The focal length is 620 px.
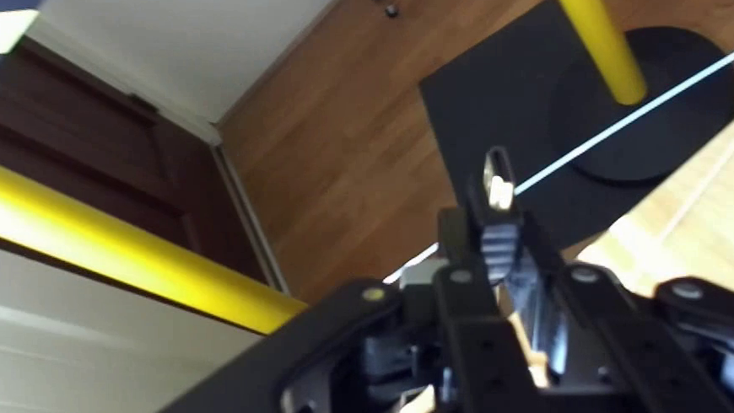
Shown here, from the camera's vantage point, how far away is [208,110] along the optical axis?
2.196m

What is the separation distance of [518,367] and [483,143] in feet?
4.685

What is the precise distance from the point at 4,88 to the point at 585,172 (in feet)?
4.236

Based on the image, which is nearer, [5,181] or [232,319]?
[5,181]

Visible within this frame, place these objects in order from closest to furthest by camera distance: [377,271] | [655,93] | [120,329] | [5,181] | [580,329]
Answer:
[580,329] → [5,181] → [120,329] → [655,93] → [377,271]

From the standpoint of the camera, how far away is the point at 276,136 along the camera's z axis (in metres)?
2.005

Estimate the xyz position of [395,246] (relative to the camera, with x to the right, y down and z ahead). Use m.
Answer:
(0.069, 0.097, 1.515)

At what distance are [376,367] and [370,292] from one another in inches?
0.58

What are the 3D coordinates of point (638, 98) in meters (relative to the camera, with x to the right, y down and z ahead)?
(0.554, -0.222, 1.243)

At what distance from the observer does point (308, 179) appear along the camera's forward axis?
71.69 inches

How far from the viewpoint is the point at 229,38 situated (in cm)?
208.1

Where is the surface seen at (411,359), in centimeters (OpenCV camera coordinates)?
(0.9, 3.0, 12.4)

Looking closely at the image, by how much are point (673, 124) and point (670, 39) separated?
232mm

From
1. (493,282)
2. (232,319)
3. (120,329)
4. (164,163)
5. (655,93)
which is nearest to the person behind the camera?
(493,282)

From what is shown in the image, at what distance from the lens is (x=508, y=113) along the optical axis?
148.1cm

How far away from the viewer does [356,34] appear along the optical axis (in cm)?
198.9

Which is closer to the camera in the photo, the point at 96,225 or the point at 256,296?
the point at 96,225

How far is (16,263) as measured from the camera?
3.181ft

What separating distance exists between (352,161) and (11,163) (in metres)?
0.834

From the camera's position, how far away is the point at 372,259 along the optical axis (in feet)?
5.067

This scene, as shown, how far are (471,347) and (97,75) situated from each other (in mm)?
1961

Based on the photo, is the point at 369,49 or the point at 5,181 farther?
the point at 369,49

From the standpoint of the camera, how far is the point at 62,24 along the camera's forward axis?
1.783 meters
